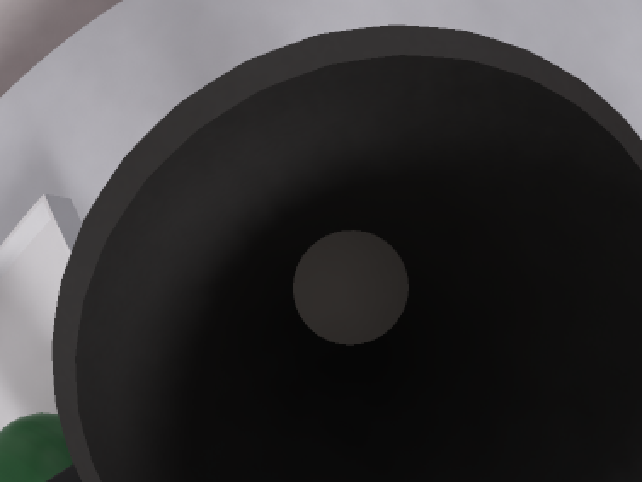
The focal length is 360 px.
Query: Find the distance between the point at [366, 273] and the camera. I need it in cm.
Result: 13.5 cm
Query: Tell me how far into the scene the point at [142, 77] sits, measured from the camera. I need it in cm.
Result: 14.1 cm
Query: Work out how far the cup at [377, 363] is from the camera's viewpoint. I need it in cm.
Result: 11.4 cm
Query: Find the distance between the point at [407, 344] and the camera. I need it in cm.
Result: 11.4 cm
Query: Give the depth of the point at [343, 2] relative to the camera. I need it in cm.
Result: 13.9 cm
